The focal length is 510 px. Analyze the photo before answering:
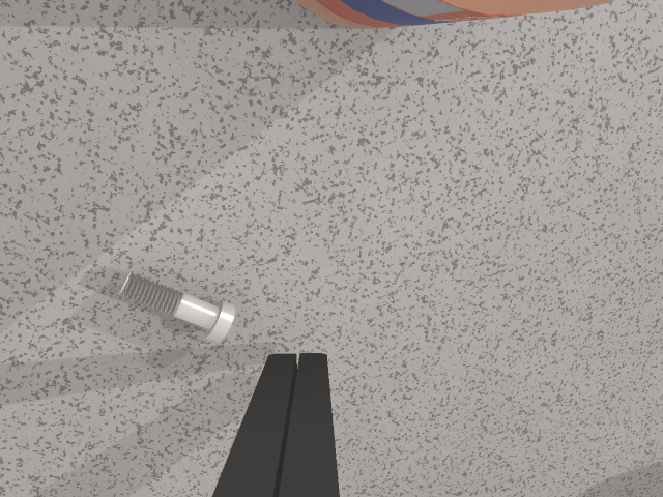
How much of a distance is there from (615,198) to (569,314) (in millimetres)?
36

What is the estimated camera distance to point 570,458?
17.6 cm

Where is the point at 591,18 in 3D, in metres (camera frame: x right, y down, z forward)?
(0.062, -0.055, 0.120)

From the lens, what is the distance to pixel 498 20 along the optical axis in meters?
0.116

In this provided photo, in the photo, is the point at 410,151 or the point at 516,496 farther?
the point at 516,496

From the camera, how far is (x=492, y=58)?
0.389ft

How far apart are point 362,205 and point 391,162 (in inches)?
0.49

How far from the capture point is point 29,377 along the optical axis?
0.122 m

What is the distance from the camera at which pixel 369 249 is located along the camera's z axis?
13.0 cm

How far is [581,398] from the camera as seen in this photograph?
0.167 m

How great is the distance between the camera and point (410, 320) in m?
0.140

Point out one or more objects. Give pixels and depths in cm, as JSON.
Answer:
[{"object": "bolt", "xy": [181, 305], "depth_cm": 11.6}]

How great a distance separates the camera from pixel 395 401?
15.0 cm

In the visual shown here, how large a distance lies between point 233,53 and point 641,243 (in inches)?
4.95

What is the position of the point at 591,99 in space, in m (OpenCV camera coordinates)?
(0.066, -0.038, 0.128)

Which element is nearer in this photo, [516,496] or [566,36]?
[566,36]

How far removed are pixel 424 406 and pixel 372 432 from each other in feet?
0.057
